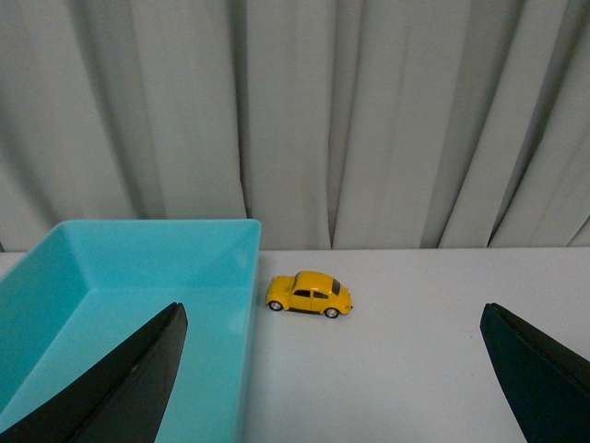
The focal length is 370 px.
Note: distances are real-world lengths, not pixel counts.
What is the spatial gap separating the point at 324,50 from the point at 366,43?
0.152ft

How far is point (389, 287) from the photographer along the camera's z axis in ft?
1.63

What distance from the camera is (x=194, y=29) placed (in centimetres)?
38.1

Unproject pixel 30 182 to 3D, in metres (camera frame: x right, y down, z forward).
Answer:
(-0.363, -0.061, 0.502)

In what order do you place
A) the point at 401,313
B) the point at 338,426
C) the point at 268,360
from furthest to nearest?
the point at 401,313, the point at 268,360, the point at 338,426

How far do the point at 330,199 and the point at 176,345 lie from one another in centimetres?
44.7

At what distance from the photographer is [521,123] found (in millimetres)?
448

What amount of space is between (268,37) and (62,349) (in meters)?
0.41

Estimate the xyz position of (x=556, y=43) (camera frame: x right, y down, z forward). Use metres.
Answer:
(0.298, -0.208, 0.415)

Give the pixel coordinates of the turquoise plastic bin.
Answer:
[249, 277]

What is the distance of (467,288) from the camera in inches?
19.50

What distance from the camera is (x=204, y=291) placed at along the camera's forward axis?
48.1 centimetres

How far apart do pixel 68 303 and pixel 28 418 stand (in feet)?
1.44

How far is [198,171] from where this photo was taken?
476mm

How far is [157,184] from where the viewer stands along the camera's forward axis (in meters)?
0.51

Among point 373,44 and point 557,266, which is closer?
point 373,44

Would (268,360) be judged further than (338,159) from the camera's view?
No

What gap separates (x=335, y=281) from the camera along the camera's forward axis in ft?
1.48
